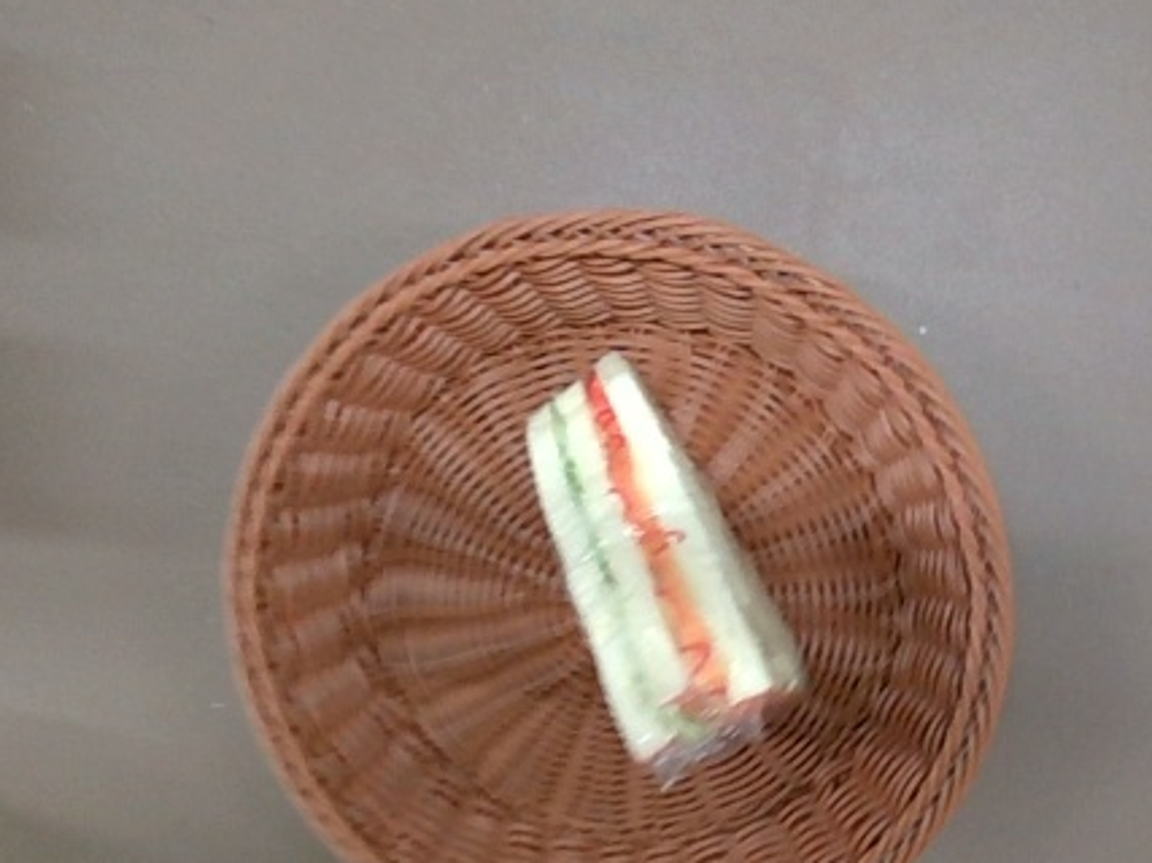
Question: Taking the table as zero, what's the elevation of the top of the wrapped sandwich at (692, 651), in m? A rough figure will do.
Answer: 0.13

